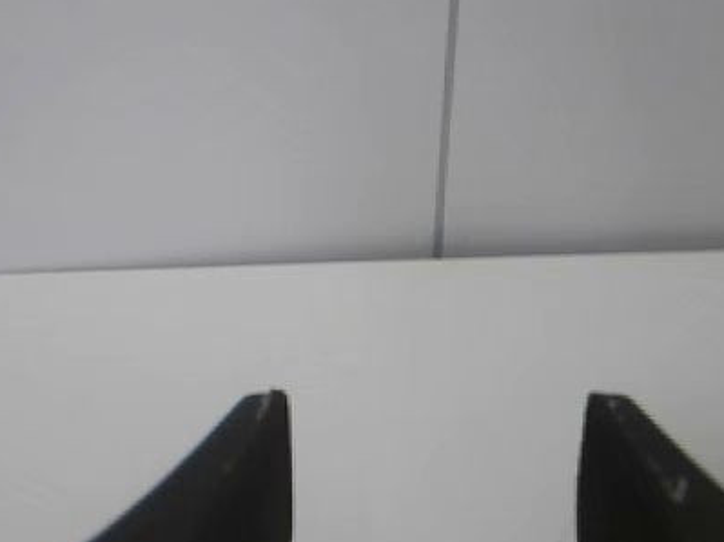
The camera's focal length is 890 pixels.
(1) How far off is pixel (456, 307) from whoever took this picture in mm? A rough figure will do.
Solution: The depth is 568 mm.
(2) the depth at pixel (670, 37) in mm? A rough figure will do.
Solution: Close to 537 mm.
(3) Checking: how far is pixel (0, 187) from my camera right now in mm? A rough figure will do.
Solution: It's 565 mm away.
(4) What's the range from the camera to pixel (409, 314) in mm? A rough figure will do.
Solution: Approximately 558 mm.
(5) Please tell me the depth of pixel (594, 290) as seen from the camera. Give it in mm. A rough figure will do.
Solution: Its depth is about 585 mm.
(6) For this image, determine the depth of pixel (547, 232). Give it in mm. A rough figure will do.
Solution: Somewhere near 602 mm.
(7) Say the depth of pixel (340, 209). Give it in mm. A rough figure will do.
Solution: The camera is 588 mm from pixel (340, 209).
